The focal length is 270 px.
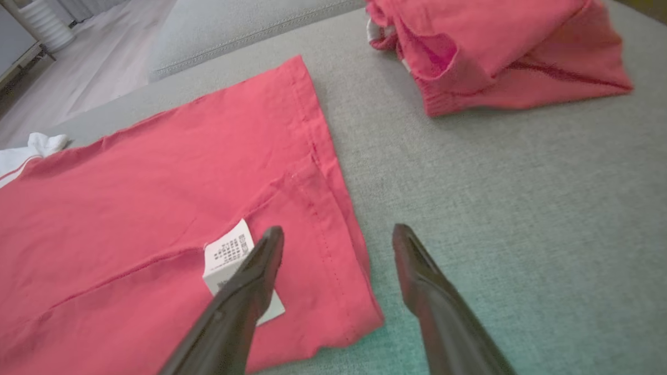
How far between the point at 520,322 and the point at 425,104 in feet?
0.424

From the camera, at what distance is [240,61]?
1.030 ft

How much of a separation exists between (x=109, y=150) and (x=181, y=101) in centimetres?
8.0

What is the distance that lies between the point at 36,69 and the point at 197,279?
11.160ft

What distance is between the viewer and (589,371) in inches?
3.77

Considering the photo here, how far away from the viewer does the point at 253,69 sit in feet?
0.945

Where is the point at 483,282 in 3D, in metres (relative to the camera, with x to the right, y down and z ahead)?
(0.070, 0.045, 0.124)

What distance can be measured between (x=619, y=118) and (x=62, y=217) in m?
0.393

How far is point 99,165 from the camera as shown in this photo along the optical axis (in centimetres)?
23.4

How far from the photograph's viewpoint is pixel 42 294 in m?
0.172

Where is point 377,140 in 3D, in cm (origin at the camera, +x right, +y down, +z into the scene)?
(2.9, -3.1, 18.6)

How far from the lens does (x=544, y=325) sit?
109 millimetres

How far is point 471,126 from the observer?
177mm

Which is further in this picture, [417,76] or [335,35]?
[335,35]

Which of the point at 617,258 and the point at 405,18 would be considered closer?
the point at 617,258

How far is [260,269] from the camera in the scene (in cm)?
8.2
